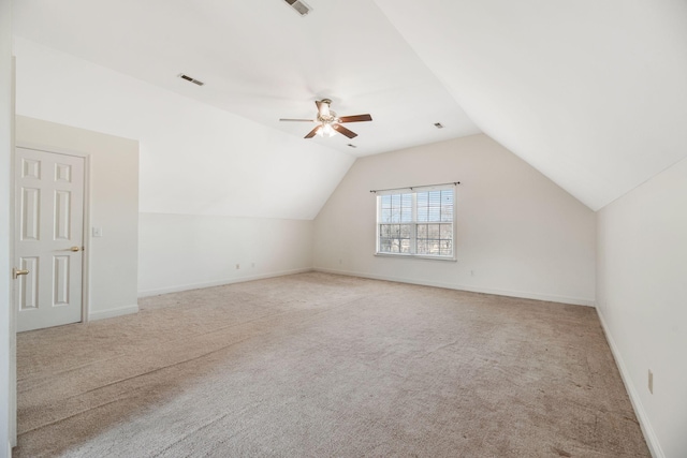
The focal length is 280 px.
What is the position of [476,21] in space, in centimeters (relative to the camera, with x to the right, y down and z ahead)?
(70, -109, 149)

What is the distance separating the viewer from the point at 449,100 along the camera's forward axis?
378cm

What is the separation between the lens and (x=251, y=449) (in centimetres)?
151

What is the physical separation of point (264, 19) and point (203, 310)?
366cm

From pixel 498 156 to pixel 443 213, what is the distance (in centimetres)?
142

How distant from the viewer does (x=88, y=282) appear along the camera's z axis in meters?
3.52

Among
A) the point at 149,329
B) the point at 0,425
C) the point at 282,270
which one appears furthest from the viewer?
the point at 282,270

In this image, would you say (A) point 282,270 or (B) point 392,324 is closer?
(B) point 392,324

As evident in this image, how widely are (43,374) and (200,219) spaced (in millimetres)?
3696

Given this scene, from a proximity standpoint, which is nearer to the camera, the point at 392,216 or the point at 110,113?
the point at 110,113

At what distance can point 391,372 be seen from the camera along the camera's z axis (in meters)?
2.35

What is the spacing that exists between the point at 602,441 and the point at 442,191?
15.3 feet

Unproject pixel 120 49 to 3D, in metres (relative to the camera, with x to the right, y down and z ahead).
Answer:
(-2.16, -1.73, 2.75)

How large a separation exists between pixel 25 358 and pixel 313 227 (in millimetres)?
5973

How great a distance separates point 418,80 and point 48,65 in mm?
3850

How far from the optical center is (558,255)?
451 centimetres

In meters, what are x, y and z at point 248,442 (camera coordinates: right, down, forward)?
(-0.52, 1.18, 1.56)

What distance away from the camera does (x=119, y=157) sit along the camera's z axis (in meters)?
3.76

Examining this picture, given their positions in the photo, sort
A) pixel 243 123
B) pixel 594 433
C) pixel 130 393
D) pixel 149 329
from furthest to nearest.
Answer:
pixel 243 123 → pixel 149 329 → pixel 130 393 → pixel 594 433

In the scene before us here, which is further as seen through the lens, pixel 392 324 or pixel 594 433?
pixel 392 324

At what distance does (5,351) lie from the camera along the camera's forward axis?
1143mm

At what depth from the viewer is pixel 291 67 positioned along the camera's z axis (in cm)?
298

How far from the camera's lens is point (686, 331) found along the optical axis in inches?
48.5
